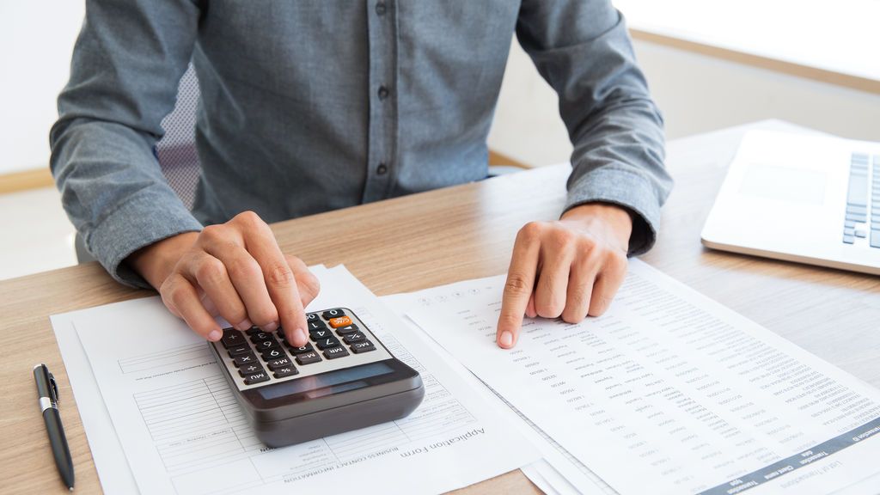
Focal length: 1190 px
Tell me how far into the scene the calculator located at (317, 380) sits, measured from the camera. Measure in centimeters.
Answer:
~67.5 centimeters.
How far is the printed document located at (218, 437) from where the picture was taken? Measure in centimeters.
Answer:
~65.6 centimeters.
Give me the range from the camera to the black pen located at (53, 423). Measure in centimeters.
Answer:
~66.3 centimeters.
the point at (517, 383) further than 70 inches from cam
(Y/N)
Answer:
N.
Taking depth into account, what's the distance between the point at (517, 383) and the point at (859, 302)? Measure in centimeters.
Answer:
~27.9 centimeters.
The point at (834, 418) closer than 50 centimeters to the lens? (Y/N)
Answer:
N.
